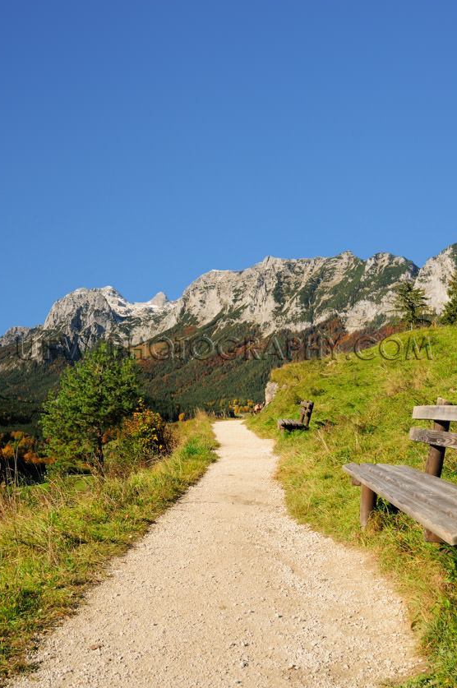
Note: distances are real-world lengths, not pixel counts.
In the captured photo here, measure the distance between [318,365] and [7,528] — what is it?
20.0 m

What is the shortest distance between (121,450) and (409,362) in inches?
515

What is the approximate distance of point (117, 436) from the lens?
2246 centimetres

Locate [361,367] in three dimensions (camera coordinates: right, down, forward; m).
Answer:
(6.12, 1.10, 19.42)

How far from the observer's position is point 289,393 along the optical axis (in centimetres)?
2097

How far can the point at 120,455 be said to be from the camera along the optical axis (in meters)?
17.1

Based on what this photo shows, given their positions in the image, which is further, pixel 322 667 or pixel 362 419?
pixel 362 419

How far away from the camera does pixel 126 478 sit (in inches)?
390

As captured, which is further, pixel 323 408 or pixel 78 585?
pixel 323 408

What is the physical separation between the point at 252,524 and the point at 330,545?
1.56m

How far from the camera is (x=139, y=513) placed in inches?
283

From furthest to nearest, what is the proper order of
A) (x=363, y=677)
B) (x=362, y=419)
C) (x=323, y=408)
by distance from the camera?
(x=323, y=408)
(x=362, y=419)
(x=363, y=677)

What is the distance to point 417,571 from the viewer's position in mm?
4213

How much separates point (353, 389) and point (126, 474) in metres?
9.65

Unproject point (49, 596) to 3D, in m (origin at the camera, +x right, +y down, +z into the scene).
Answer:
(-1.84, 2.60, 4.27)

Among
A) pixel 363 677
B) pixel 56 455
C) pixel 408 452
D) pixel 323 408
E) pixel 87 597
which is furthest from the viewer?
pixel 56 455

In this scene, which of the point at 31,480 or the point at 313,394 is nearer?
the point at 31,480

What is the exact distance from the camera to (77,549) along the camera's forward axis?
5.58 metres

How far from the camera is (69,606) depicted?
4.21 meters

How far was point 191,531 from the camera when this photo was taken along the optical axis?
21.6ft

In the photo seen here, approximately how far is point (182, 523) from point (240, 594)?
273 cm

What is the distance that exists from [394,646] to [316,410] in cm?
1263

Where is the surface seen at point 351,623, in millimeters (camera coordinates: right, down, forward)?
(1133, 2585, 3852)
